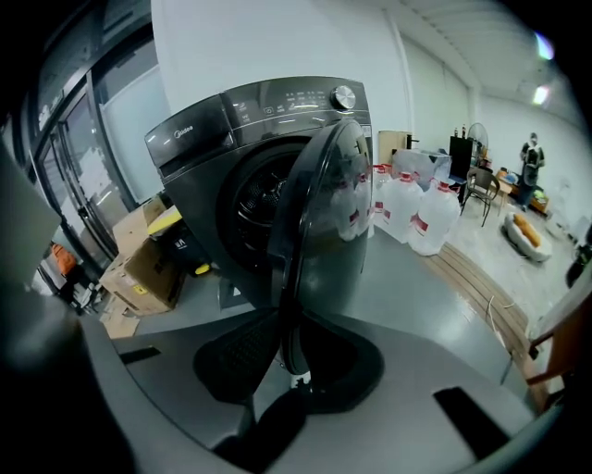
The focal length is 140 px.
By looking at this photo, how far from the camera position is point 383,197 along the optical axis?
2.789 feet

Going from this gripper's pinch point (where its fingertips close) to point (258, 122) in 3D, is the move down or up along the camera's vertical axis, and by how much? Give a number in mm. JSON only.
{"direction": "up", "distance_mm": 296}

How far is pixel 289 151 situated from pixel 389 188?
2.757ft

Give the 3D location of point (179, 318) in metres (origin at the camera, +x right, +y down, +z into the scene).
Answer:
(-0.743, 0.520, 0.699)

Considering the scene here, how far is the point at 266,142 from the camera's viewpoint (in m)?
0.26

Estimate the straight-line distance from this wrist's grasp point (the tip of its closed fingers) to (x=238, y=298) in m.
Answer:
0.79

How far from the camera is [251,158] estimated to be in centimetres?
27.7

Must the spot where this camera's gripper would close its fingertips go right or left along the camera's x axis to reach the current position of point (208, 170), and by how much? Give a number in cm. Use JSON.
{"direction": "left", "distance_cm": 17.9}

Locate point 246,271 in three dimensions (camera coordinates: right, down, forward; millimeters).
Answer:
(-156, 107, 456)

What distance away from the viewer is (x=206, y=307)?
75.0 cm

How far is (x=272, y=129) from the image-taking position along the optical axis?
24.9cm

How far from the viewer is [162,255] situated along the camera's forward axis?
83.4cm

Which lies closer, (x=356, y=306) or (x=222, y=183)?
(x=222, y=183)

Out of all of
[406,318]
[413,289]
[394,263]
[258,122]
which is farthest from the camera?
[394,263]

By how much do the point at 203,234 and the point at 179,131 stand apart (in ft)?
0.84

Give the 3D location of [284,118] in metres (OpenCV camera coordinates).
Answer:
(-0.017, -0.260, 0.240)

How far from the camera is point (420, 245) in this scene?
0.76 meters

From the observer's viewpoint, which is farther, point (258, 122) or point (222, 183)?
point (222, 183)

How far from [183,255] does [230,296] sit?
0.48 m

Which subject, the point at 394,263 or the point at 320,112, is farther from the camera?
the point at 394,263

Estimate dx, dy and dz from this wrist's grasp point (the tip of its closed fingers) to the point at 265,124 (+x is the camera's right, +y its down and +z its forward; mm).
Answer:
(-48, -295, 133)

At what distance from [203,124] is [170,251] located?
0.96m

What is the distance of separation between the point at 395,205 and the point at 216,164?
3.289 feet

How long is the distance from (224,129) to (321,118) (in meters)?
0.21

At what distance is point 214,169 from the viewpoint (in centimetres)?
26.6

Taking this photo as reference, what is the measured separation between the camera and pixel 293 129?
258mm

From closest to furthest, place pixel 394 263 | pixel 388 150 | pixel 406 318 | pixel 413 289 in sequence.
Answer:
pixel 406 318, pixel 413 289, pixel 394 263, pixel 388 150
